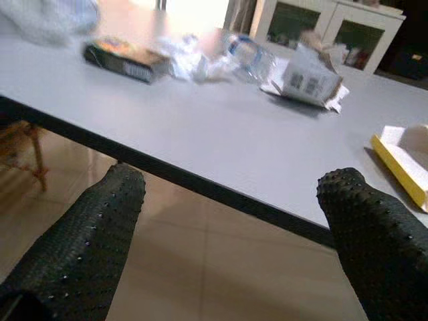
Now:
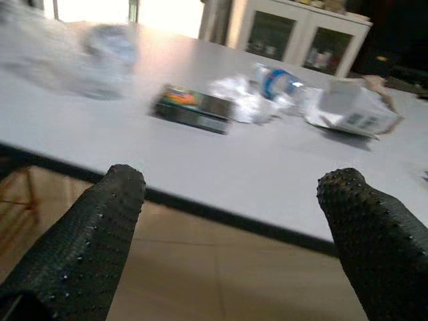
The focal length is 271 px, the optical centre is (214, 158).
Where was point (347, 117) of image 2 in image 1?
[290, 79]
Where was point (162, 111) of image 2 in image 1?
[89, 56]
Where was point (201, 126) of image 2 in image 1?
[128, 74]
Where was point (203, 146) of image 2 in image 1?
[113, 86]
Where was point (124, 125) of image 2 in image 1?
[46, 63]
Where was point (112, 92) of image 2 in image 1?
[57, 40]
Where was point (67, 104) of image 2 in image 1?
[2, 43]
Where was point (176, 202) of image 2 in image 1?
[48, 120]
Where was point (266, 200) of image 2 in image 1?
[138, 129]
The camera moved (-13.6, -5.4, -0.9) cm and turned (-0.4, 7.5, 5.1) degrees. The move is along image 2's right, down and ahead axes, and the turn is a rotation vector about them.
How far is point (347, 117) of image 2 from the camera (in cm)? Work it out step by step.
In image 1: (290, 79)
Lens distortion: small
Without the rotation = (290, 79) rotated by (0.4, -7.5, -5.1) degrees = (246, 74)
Shift in x = 246 - 347 = -101 px
Pixels from centre = 246 - 214 = 32 px
Depth = (focal length * move right - pixels from centre * move ahead) / shift = (271 * (-13.6) - 32 * (-0.9)) / (-101) = (-3685.6 - (-28.8)) / (-101) = -3656.8 / (-101) = 36.2 cm
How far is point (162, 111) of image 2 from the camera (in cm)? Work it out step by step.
In image 1: (89, 56)
Lens distortion: small
Without the rotation = (89, 56) rotated by (0.4, -7.5, -5.1) degrees = (33, 60)
Shift in x = 33 - 162 = -129 px
Pixels from centre = 33 - 214 = -181 px
Depth = (focal length * move right - pixels from centre * move ahead) / shift = (271 * (-13.6) - (-181) * (-0.9)) / (-129) = (-3685.6 - 162.9) / (-129) = -3848.5 / (-129) = 29.8 cm
